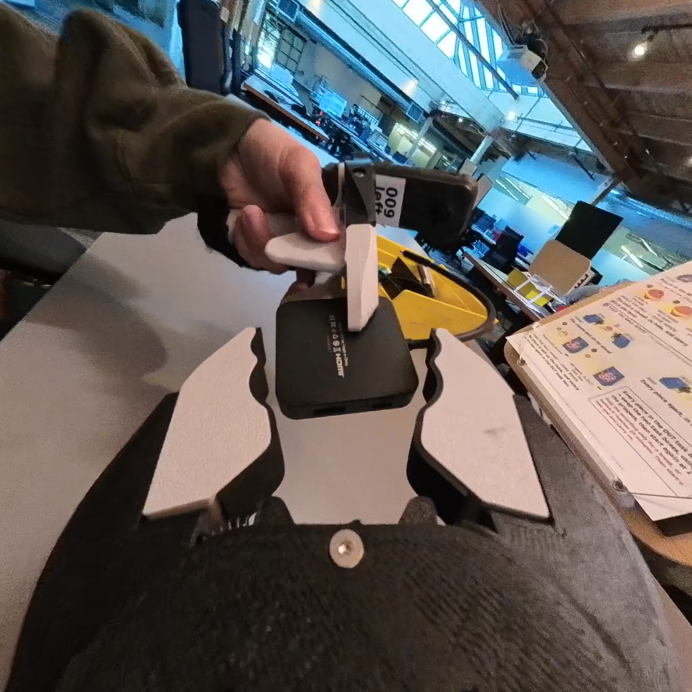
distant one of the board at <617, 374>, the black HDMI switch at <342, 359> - The board.
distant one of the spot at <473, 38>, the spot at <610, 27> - The spot at <473, 38>.
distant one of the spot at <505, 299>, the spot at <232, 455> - The spot at <505, 299>.
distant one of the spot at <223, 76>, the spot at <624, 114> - The spot at <624, 114>.
